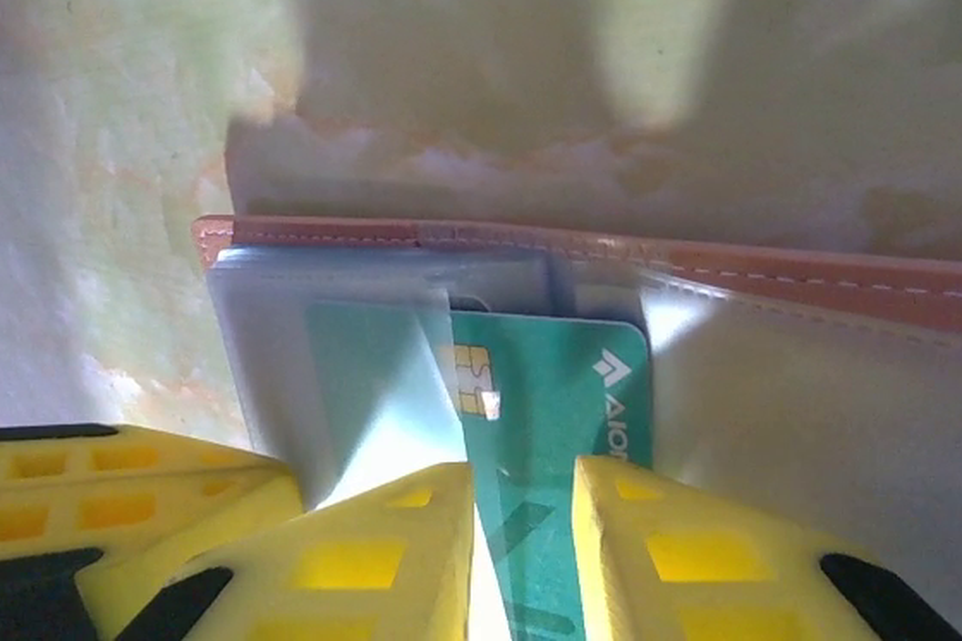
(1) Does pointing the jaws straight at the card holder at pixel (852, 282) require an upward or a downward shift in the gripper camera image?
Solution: Up.
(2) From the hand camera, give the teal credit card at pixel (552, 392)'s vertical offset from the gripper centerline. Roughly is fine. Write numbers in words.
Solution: Up: thirteen millimetres.
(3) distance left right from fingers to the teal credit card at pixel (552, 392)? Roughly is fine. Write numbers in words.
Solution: Right: four millimetres.
